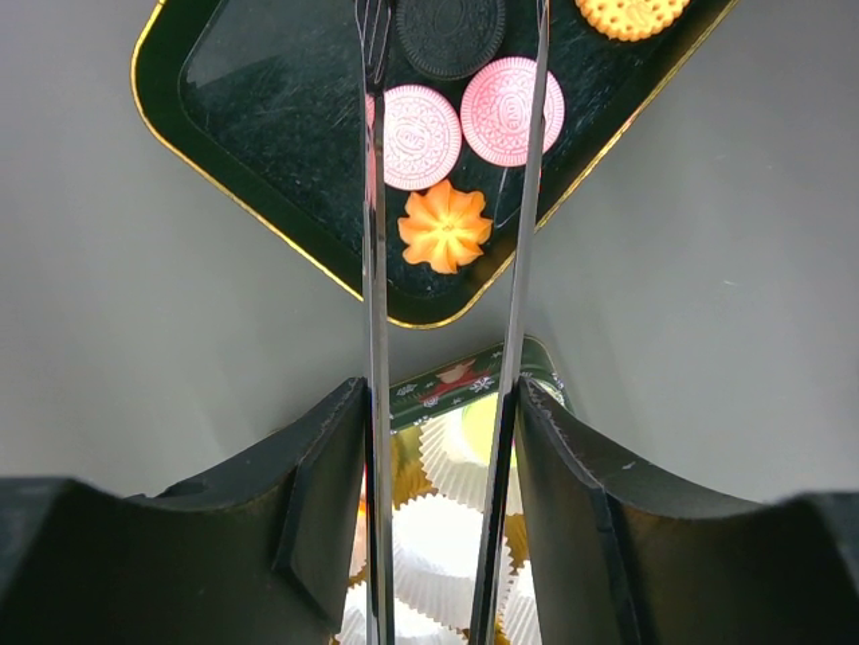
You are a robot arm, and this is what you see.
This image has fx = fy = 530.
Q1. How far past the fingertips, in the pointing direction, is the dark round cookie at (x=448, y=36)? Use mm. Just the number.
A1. 149

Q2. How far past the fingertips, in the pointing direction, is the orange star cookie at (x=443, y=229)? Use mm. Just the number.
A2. 106

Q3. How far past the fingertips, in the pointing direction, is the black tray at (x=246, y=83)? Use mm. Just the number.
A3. 155

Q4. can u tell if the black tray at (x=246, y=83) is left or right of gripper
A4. left

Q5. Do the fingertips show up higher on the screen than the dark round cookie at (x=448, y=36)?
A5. no

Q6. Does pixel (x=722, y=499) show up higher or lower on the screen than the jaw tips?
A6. lower

